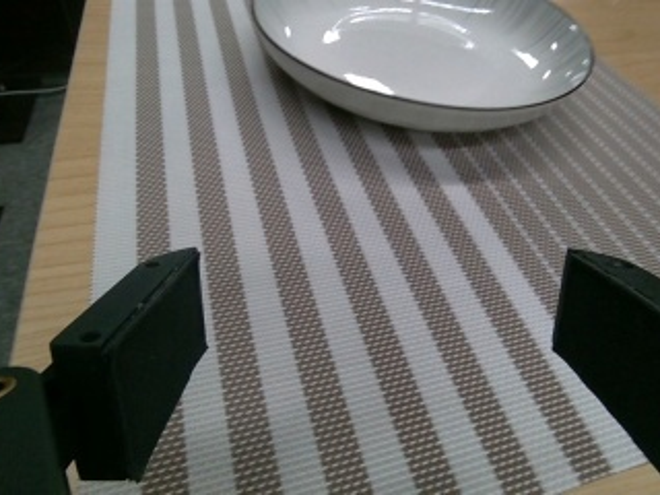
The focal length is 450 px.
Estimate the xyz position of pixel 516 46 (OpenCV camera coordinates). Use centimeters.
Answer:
(11.2, -12.1, 26.5)

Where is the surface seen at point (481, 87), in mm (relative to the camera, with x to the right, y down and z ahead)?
(84, -88, 244)

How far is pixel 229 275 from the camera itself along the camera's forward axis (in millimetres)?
156

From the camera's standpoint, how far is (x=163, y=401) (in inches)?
2.94

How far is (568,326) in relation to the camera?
8.5 cm

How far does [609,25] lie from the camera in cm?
32.8

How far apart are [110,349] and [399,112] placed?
15.8 centimetres

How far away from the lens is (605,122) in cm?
24.0

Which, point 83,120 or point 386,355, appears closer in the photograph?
point 386,355

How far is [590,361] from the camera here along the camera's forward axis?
79 mm

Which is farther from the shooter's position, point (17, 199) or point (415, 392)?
point (17, 199)

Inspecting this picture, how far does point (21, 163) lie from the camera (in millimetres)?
1051

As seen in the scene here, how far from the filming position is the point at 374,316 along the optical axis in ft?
0.491

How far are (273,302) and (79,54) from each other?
7.50 inches

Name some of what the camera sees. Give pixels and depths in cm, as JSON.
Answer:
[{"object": "mat", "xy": [368, 310], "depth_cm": 15.1}, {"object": "plate", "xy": [423, 54], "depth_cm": 26.6}]

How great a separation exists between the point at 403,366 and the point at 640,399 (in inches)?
2.99

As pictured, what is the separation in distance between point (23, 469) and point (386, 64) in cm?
25.4

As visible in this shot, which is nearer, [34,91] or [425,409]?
[425,409]
